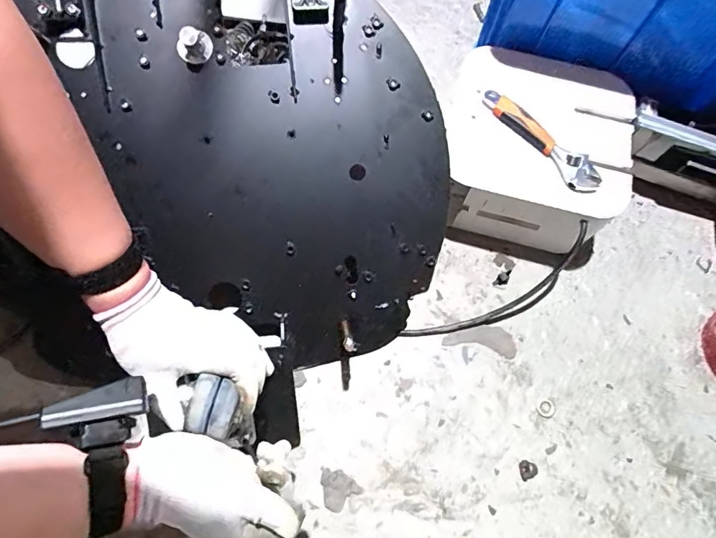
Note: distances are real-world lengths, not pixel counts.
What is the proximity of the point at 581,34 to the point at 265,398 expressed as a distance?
0.770m

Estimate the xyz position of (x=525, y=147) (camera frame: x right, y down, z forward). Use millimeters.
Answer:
(218, -158, 574)

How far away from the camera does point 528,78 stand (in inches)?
24.79

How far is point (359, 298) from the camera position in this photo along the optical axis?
56.1 cm

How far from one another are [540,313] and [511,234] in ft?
0.383

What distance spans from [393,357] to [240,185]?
288 millimetres

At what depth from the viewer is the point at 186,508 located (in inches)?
13.07

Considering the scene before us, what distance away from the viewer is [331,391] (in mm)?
554

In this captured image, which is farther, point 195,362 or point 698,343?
point 698,343

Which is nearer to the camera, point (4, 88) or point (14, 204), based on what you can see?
point (4, 88)

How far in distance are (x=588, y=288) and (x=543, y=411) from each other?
0.190 meters

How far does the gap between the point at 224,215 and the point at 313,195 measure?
0.109m

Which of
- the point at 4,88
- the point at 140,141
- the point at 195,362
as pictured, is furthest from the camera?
the point at 140,141

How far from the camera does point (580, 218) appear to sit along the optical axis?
552 mm

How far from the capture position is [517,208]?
0.570 meters

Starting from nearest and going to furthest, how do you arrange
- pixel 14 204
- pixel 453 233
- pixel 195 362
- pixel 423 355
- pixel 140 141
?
pixel 14 204, pixel 195 362, pixel 140 141, pixel 423 355, pixel 453 233

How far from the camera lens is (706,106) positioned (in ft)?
2.555

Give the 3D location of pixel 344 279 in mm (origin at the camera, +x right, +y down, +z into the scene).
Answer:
(-17, 13, 556)

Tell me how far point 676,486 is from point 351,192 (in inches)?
20.73

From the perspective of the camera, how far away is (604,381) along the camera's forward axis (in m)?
0.576

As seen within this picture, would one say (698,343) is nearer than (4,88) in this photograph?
No

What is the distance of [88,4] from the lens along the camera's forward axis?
486mm

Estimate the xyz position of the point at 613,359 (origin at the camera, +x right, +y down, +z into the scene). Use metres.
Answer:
(0.340, 0.121, 0.588)
